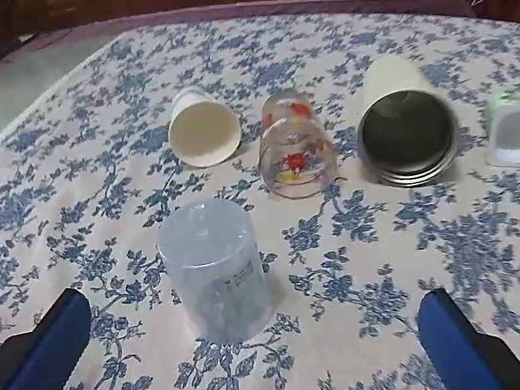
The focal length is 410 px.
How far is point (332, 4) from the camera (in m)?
1.190
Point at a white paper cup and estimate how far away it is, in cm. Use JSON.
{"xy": [203, 128], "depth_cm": 39.6}
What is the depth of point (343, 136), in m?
0.418
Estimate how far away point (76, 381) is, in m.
0.238
